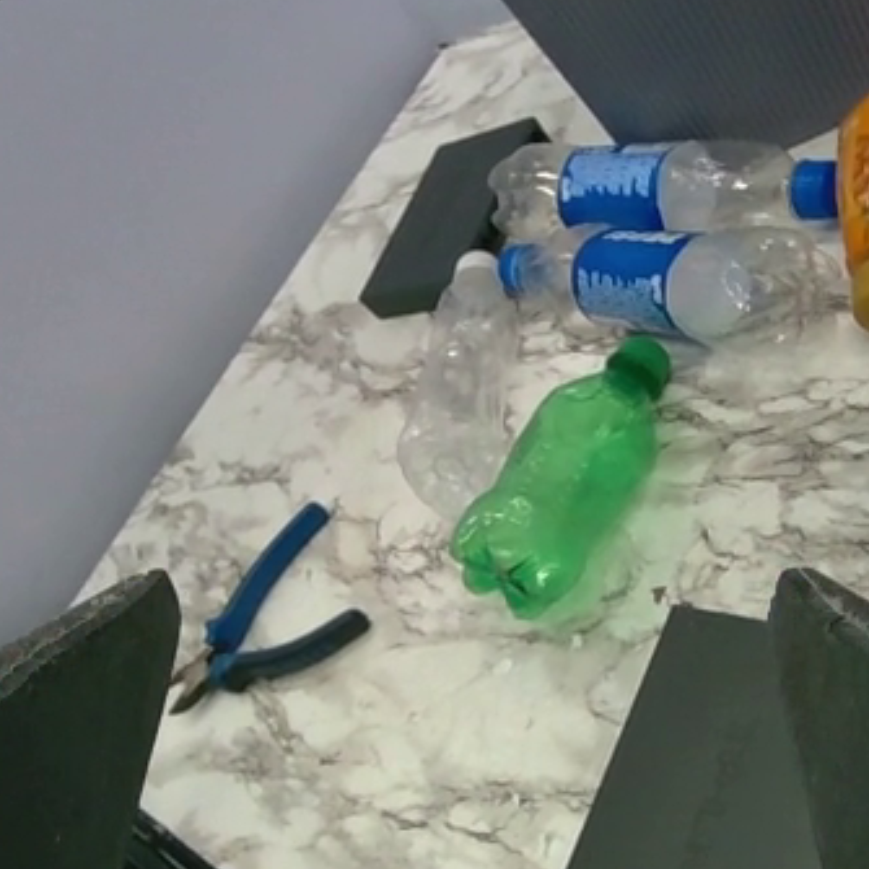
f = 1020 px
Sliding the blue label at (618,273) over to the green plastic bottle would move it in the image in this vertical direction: down.
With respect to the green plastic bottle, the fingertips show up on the left side of the frame.
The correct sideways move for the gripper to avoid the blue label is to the left.
